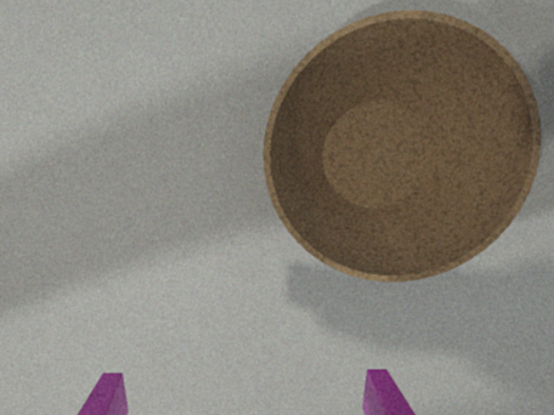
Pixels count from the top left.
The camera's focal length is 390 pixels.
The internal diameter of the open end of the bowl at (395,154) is 11.4 centimetres.
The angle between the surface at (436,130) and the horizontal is 53 deg.
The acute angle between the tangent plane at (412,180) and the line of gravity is 90 deg.
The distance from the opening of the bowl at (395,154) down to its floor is 4.8 centimetres.
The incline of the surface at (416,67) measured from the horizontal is 58 deg.
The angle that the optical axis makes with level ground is 82 deg.
